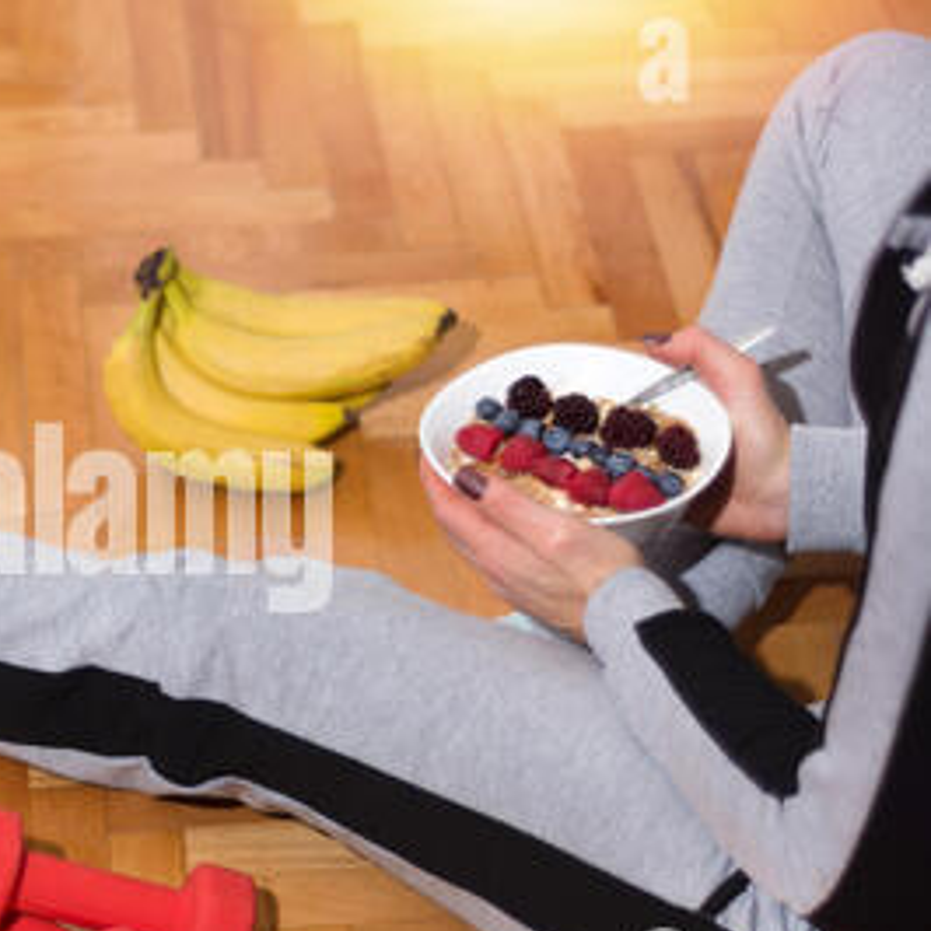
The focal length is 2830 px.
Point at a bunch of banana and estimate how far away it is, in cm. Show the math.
Location: (257, 372)
Opposite edges: (106, 386), (453, 323)
Size in the image = √((453 − 106)² + (386 − 323)²) = 353 px
Physical size ≈ 20.5 cm
Distance from the camera = focal length × physical size / size in the image = 2830 × 20.5 / 353 = 164.3 cm
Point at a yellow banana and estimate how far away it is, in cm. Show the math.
Location: (288, 306)
Opposite edges: (141, 281), (446, 327)
Size in the image = √((446 − 141)² + (327 − 281)²) = 308 px
Physical size ≈ 18.4 cm
Distance from the camera = focal length × physical size / size in the image = 2830 × 18.4 / 308 = 169.1 cm
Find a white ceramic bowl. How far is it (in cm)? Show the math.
Location: (593, 383)
Opposite edges: (446, 386), (729, 442)
Size in the image = √((729 − 446)² + (442 − 386)²) = 288 px
Physical size ≈ 14.9 cm
Distance from the camera = focal length × physical size / size in the image = 2830 × 14.9 / 288 = 146.4 cm
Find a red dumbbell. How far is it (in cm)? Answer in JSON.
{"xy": [96, 897], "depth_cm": 141.9}
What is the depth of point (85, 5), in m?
1.941
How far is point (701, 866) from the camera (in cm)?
130.7
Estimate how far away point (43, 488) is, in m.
1.644
